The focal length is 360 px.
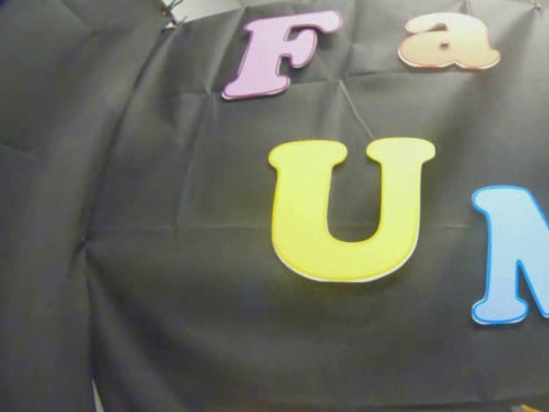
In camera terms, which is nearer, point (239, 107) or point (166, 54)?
point (239, 107)

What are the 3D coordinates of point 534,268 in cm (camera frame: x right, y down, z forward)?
(50.8, 13.3, 55.4)

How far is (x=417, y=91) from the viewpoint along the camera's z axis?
766 mm

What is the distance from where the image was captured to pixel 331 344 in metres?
0.657

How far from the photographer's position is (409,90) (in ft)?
2.540

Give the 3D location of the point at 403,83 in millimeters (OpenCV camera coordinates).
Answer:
(283, -348, 786)

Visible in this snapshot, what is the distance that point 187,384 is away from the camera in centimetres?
75.9

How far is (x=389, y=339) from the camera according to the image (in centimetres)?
61.9

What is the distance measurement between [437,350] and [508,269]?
9.41 inches

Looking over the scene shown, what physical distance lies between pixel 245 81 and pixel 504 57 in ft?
2.262

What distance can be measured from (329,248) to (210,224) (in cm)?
29.3

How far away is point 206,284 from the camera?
0.780 m

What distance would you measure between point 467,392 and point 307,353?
34.4cm

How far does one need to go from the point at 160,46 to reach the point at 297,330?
1134mm

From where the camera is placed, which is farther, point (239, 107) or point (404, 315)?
point (239, 107)

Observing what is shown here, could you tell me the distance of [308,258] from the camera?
2.334 ft

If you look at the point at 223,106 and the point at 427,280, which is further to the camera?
the point at 223,106

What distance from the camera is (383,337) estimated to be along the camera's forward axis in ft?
2.048

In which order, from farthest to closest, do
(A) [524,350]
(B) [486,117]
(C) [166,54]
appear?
(C) [166,54] → (B) [486,117] → (A) [524,350]

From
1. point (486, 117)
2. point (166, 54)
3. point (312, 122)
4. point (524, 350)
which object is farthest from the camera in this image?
point (166, 54)

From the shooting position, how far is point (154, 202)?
884 mm

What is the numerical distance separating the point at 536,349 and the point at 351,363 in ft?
1.272

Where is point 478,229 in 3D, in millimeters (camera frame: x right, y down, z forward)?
(406, 47, 624)
